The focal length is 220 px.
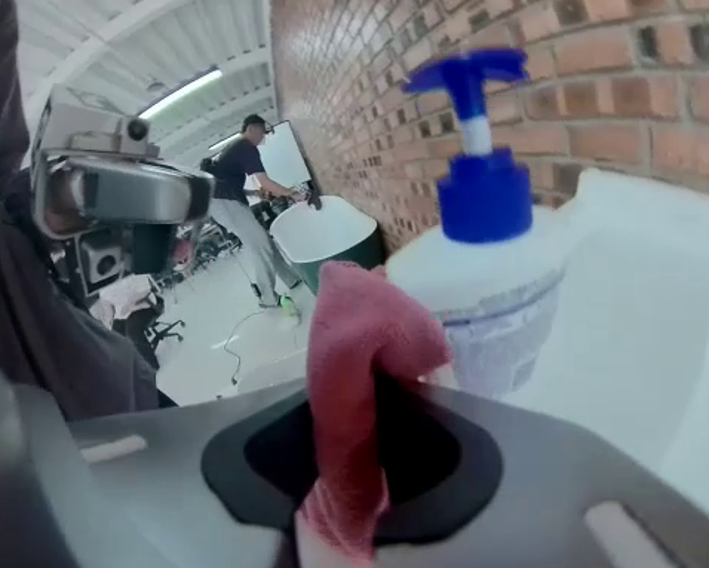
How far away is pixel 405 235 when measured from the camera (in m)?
1.035

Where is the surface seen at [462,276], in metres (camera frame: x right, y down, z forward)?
(0.033, -0.002, 0.064)

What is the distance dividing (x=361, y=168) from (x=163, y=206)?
1.254 meters

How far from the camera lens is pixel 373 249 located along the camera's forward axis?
130.1cm

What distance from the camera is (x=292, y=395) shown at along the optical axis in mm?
85

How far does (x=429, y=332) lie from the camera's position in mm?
89

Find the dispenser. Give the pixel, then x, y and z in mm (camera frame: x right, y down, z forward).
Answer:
(490, 272), at (40, -3, 60)

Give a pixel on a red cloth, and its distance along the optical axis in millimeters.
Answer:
[356,340], 90 millimeters

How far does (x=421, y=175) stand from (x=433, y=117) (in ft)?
0.683

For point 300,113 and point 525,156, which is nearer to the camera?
point 525,156

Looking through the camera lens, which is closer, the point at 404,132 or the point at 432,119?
the point at 432,119

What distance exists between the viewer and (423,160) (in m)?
0.608

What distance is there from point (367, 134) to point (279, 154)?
2.736 m

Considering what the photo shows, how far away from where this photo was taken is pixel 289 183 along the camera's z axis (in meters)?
3.209

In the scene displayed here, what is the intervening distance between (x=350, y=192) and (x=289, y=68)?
1.347 m

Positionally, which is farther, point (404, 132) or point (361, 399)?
point (404, 132)

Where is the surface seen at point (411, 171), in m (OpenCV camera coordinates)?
(0.198, -0.387, 0.704)

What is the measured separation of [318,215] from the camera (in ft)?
6.327

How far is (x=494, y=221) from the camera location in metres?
0.053
